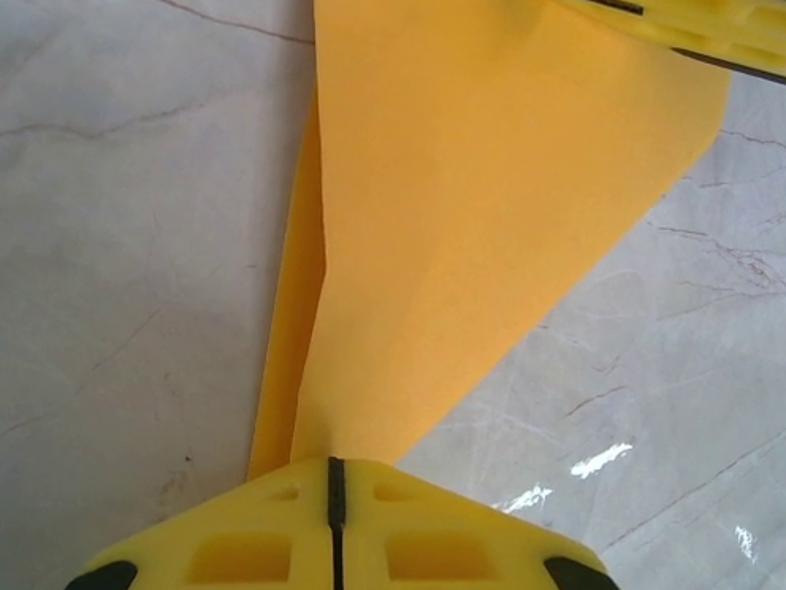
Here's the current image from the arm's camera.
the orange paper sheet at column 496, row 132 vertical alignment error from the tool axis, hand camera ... 0.046 metres up.
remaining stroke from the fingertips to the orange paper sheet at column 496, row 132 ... 0.032 metres.
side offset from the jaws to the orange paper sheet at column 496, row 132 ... 0.026 metres right.
